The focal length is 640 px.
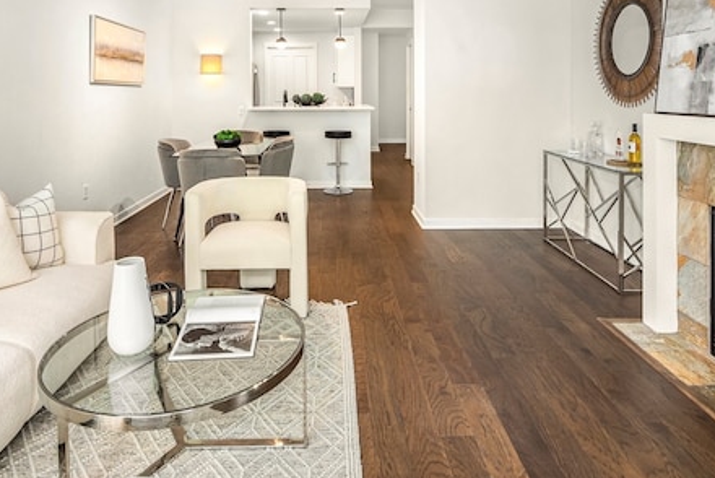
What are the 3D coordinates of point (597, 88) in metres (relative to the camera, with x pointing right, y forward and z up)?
(1.95, 5.30, 1.23)

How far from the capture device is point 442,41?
5712mm

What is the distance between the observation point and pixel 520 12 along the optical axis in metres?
5.72

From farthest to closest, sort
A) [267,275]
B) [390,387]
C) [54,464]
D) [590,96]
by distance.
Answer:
[590,96]
[267,275]
[390,387]
[54,464]

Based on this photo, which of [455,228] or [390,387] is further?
[455,228]

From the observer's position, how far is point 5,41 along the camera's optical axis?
3.87 meters

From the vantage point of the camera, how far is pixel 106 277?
2.88 meters

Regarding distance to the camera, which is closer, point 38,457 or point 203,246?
point 38,457

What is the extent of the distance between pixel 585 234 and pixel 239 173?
2934 mm

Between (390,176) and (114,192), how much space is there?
4690 mm

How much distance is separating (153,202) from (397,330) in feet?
15.6

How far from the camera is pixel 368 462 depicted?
7.04 feet

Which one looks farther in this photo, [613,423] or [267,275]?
[267,275]

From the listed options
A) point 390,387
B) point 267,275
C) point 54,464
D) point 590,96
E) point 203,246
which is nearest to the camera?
point 54,464

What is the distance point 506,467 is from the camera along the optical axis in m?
2.13

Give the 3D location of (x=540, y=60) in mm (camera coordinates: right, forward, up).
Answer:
(1639, 5795, 1601)

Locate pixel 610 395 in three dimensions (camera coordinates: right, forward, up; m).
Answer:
(1.02, 2.65, -0.63)

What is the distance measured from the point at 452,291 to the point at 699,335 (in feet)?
4.60

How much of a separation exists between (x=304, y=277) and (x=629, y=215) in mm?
2685

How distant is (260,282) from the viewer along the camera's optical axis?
4.04 meters

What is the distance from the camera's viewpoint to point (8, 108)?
12.9ft

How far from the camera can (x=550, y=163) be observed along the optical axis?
19.4 ft

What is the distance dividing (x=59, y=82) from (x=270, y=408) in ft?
11.2
